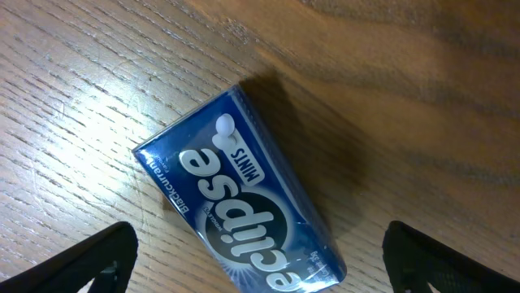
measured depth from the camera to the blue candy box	0.08 meters
